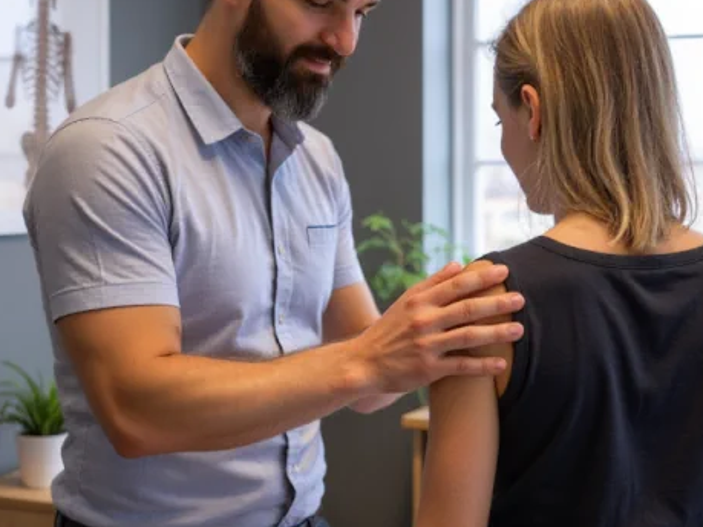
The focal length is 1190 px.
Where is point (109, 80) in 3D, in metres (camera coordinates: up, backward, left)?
(0.51, -3.34, 0.68)

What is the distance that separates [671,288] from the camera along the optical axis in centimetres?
115

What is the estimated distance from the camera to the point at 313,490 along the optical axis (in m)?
1.63

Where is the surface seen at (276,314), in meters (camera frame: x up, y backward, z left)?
(-0.07, -1.56, 0.10)

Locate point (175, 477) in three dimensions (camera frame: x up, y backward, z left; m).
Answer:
(-0.26, -1.47, 0.22)

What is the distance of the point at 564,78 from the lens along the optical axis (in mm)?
1199

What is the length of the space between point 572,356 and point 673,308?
0.11m

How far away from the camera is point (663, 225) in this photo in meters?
1.18

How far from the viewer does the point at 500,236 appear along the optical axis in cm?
389

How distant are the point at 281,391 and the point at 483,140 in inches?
107

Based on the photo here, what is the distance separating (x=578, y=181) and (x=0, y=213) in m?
2.03

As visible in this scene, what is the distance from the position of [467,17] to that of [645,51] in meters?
2.75

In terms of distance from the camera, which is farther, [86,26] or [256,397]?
[86,26]

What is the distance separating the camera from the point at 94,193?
1360mm

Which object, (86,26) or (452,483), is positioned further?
(86,26)

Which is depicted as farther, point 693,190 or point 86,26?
point 86,26

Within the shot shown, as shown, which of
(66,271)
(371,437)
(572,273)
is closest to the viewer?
(572,273)

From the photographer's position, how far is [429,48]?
12.1 feet

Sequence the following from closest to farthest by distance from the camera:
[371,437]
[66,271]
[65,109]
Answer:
1. [66,271]
2. [65,109]
3. [371,437]

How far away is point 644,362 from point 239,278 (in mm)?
556

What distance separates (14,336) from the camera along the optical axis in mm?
3008

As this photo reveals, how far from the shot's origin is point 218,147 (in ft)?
5.05

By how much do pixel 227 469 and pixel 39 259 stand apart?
0.35m
